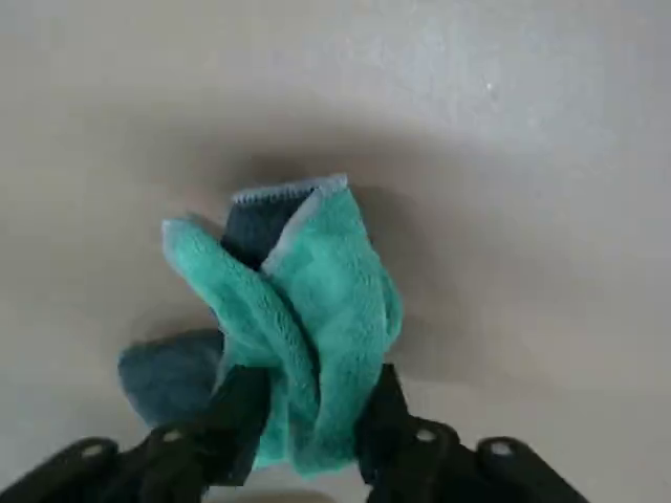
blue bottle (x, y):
Not in the image.
the surface at x=280, y=307 distance from lens:
0.137 m.
green cloth (x, y):
x=298, y=314
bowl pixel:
No bowl visible.
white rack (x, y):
No white rack in view.
